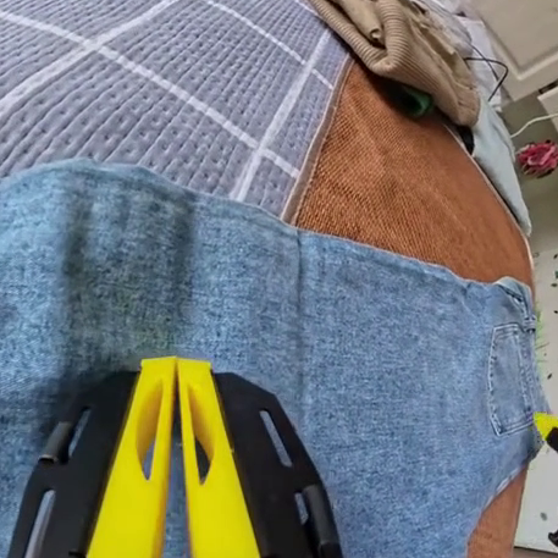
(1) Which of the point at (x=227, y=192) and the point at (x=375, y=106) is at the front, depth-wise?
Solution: point at (x=227, y=192)
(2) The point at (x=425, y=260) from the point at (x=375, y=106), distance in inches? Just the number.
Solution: 18.7
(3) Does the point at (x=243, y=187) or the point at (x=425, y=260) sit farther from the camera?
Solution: point at (x=425, y=260)
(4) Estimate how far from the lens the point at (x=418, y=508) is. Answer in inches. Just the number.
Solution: 21.9
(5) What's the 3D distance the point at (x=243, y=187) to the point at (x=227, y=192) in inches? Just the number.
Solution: 1.5
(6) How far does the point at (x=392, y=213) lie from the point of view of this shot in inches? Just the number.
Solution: 31.8
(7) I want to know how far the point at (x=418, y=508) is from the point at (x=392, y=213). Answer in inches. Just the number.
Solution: 24.6
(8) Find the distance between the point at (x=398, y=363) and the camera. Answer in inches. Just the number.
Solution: 23.7
